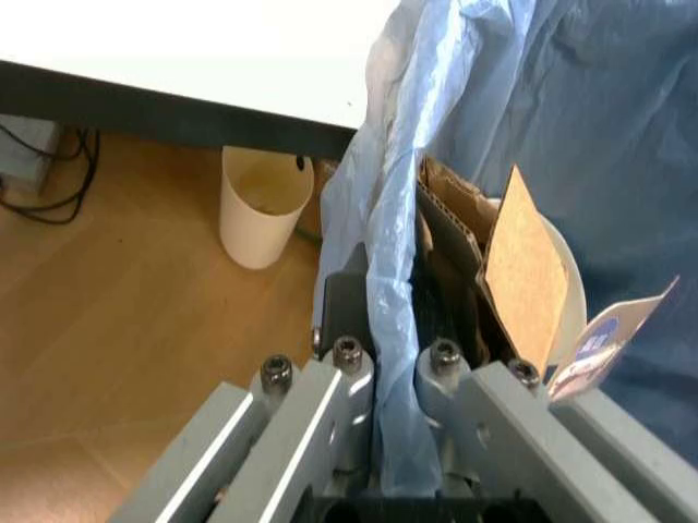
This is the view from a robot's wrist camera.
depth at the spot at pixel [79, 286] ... 82 centimeters.
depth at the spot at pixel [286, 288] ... 103 centimeters.
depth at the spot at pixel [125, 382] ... 79 centimeters.
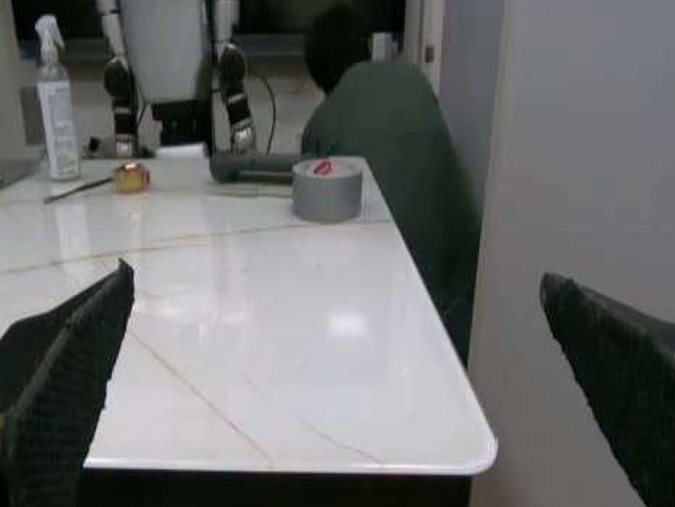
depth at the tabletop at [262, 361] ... 38 centimeters.
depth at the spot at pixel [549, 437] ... 92 centimeters.
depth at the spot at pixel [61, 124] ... 81 centimeters.
